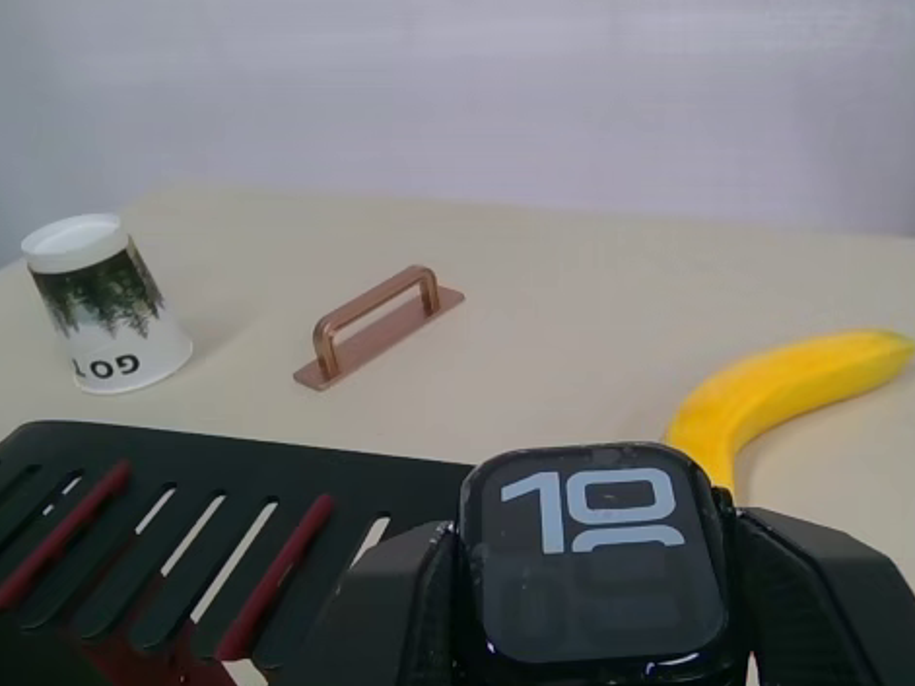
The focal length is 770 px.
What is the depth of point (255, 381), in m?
0.48
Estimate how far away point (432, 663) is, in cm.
7.5
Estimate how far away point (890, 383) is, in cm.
41.6
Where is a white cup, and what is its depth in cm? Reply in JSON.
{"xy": [103, 298], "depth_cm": 45.7}
